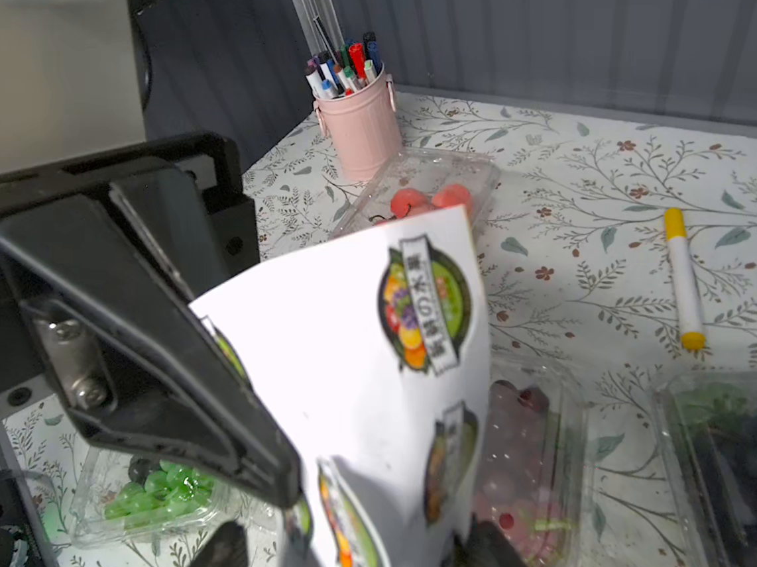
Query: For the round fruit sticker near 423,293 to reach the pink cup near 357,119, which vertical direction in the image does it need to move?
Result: up
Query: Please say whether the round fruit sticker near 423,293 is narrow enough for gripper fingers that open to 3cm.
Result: yes
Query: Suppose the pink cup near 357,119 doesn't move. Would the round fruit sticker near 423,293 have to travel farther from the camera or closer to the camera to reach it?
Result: farther
